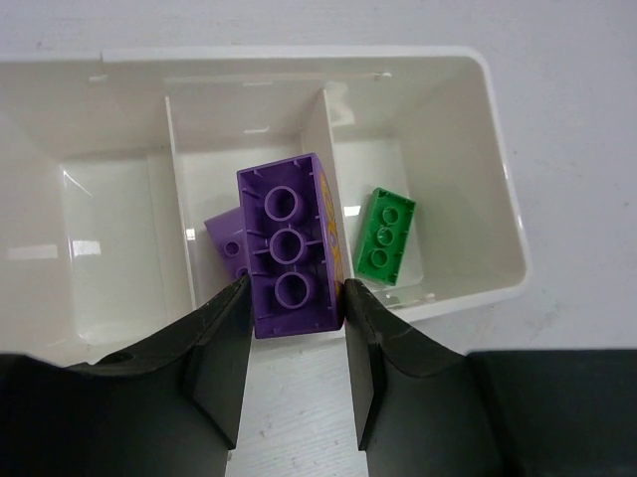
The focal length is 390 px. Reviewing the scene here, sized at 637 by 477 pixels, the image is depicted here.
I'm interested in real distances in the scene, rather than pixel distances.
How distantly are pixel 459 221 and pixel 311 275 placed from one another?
0.469 feet

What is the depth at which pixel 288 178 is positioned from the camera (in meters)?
0.148

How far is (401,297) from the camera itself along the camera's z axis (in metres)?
0.272

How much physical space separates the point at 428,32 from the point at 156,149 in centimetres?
24.3

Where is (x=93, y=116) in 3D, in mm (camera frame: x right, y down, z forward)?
(-122, -68, 206)

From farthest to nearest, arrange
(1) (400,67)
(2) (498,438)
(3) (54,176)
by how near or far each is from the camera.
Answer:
(3) (54,176)
(1) (400,67)
(2) (498,438)

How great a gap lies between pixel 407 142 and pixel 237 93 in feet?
0.440

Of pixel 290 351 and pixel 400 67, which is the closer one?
pixel 400 67

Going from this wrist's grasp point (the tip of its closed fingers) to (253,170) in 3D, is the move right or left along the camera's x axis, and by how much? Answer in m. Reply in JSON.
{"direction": "left", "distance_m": 0.020}

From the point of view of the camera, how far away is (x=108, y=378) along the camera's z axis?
1.72 inches

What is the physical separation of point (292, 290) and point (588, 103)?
1.222 feet

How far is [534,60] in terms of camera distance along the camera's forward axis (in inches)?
13.91

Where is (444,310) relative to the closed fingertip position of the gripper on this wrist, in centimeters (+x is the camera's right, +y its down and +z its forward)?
(6.8, 1.7, 4.5)

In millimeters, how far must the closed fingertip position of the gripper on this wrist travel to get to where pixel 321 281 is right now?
7

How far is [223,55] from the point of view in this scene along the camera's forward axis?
18.3cm

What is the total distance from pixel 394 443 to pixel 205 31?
30.1cm

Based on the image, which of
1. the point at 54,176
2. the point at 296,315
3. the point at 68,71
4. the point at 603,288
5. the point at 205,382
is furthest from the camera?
the point at 603,288

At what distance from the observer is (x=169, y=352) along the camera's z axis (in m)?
0.078

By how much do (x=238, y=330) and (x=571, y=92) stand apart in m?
0.396

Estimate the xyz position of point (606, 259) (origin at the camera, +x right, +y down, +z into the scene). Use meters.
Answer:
(0.256, 0.014, 0.344)

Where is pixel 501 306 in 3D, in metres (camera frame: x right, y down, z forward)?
(0.145, 0.050, 0.310)

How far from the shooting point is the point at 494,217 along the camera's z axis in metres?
0.222

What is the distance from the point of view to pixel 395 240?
280mm

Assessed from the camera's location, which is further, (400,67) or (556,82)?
(556,82)

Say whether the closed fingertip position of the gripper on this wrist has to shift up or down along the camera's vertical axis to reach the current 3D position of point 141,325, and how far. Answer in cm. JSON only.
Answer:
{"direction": "down", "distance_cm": 3.5}

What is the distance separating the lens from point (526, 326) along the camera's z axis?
31.4 cm

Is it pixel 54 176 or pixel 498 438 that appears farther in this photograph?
pixel 54 176
